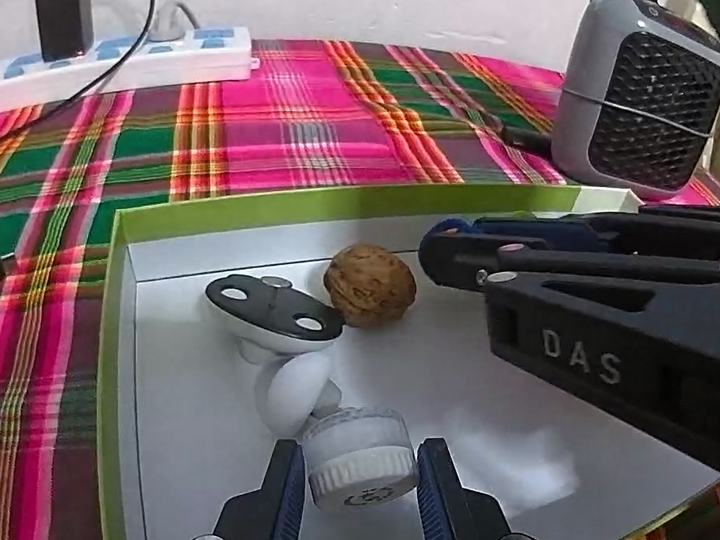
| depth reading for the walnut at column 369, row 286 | 161 mm |
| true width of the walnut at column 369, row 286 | 28 mm |
